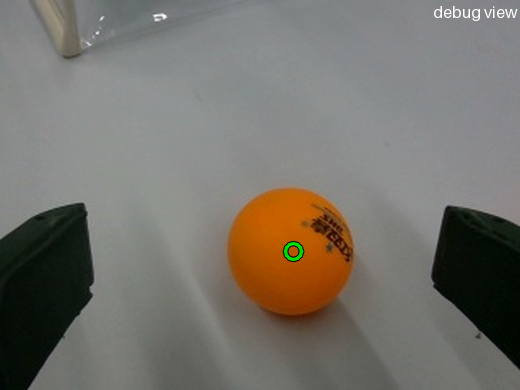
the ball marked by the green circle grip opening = 37 mm
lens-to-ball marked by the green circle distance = 97 mm
